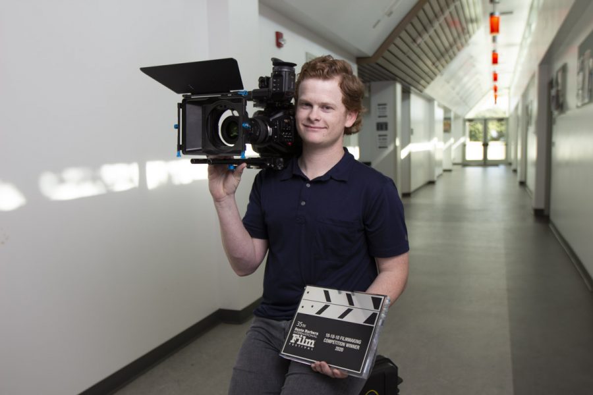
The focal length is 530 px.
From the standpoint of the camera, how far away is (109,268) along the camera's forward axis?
9.33ft

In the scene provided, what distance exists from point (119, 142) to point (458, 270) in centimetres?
383

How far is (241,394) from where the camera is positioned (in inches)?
61.2

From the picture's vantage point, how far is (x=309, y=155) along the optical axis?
1.74 m

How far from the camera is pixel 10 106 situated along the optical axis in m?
2.27

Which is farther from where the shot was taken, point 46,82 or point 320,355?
point 46,82

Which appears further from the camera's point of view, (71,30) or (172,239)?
(172,239)

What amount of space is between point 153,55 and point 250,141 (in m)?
1.90

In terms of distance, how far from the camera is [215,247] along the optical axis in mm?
3949

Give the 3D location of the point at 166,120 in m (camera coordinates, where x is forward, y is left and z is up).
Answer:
(3.35, 0.82, 0.49)

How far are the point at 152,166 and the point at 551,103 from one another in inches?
269

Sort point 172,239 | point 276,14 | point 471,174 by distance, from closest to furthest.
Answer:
1. point 172,239
2. point 276,14
3. point 471,174

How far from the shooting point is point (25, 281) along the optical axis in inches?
92.6

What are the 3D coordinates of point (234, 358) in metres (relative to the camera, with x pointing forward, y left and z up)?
(3.35, 0.39, -1.02)

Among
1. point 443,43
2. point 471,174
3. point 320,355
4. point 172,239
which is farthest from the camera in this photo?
point 471,174

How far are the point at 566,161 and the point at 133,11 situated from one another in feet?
18.3

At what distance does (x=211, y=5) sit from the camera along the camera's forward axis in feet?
12.3

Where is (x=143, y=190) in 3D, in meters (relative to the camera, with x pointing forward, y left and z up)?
(3.15, 0.91, 0.04)

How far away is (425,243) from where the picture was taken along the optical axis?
690 cm

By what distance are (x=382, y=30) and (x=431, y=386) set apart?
5.65 metres

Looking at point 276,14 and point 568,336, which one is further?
point 276,14

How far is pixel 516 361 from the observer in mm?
3217

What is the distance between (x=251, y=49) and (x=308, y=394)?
9.98 ft
